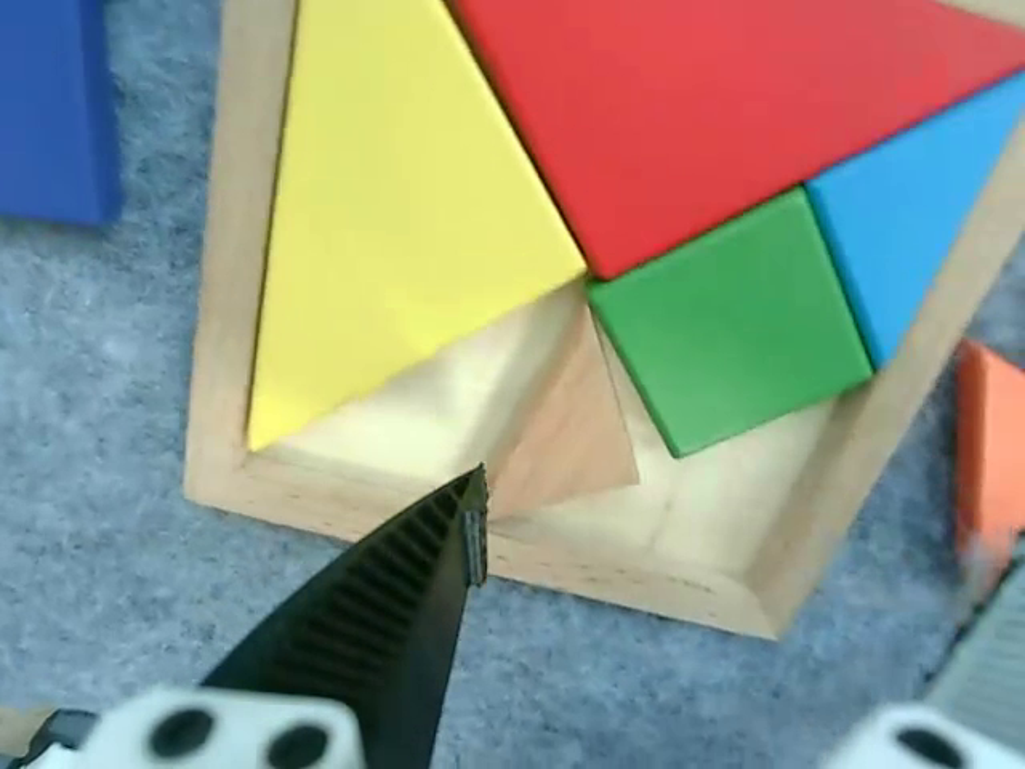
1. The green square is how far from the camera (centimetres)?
11.7 centimetres
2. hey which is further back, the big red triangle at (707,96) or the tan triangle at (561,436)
the tan triangle
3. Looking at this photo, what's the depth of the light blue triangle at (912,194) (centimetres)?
10.9 centimetres
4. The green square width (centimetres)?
3.6 centimetres
